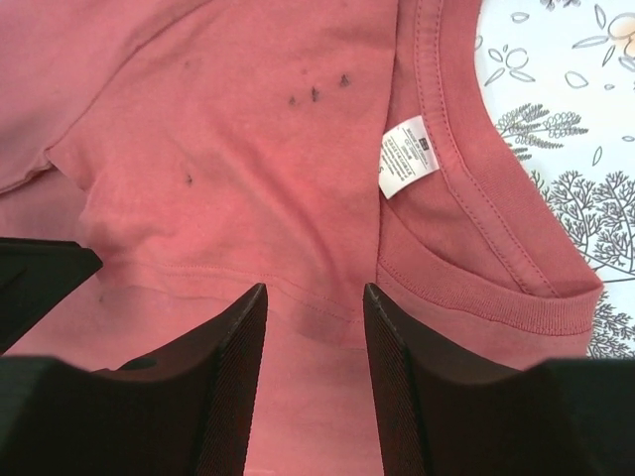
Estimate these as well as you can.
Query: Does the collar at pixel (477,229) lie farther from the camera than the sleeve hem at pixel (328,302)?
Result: nope
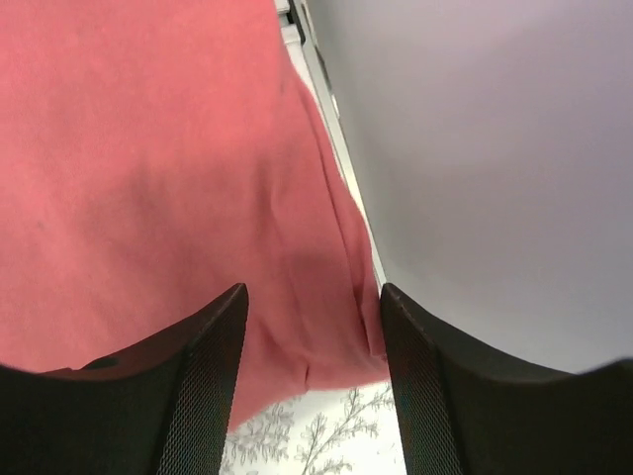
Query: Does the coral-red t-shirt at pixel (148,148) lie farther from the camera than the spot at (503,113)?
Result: yep
